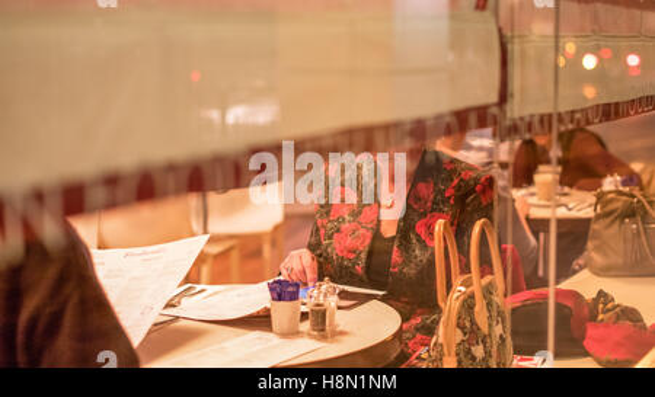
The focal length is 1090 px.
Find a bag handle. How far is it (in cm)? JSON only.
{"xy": [476, 269], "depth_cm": 163.7}
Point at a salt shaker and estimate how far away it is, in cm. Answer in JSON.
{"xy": [323, 309], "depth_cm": 180.9}
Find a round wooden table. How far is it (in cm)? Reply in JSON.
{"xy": [344, 349], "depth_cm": 175.7}
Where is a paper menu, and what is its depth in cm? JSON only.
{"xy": [249, 352], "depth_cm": 175.8}
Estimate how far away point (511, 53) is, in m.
1.924
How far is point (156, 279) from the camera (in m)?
1.789
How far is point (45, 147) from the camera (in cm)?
160.9
